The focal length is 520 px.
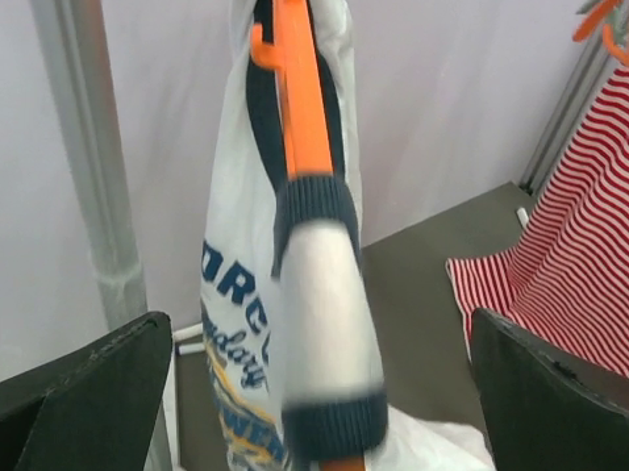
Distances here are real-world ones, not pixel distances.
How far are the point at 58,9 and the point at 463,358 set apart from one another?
590 millimetres

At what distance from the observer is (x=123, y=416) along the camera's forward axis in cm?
11.3

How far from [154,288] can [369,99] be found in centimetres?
31.1

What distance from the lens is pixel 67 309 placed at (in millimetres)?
508

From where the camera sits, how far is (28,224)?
42.3 cm

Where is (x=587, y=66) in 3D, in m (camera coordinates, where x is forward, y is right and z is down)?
(0.750, 0.396, -0.245)

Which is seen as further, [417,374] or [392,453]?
[417,374]

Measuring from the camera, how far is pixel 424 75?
23.03 inches

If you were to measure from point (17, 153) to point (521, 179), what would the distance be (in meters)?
0.790

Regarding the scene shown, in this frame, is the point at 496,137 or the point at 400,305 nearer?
the point at 400,305

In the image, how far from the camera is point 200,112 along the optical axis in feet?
1.471

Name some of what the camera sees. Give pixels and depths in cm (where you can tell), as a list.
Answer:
- hanger (301, 84)
- grey upright post (98, 138): 18.1 cm

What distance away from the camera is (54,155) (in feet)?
1.300

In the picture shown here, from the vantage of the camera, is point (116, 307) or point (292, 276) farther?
point (116, 307)

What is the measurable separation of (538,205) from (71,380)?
56.7 centimetres

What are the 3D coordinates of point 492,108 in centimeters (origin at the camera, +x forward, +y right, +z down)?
(70.6, 24.3, -17.3)

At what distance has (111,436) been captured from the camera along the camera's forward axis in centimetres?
10.6

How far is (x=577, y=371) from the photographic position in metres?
0.094
